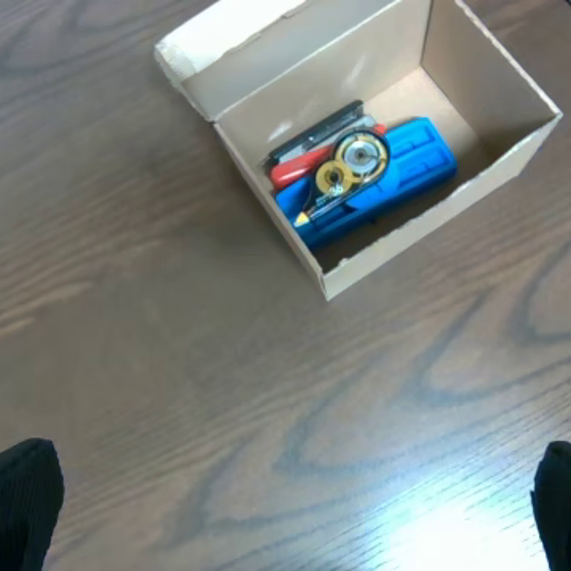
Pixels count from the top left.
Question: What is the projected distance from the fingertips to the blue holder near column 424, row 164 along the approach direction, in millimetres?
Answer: 350 mm.

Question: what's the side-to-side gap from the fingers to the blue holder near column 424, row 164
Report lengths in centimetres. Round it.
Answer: Right: 11 cm.

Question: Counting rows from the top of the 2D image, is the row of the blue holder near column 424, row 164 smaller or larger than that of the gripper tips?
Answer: Smaller.

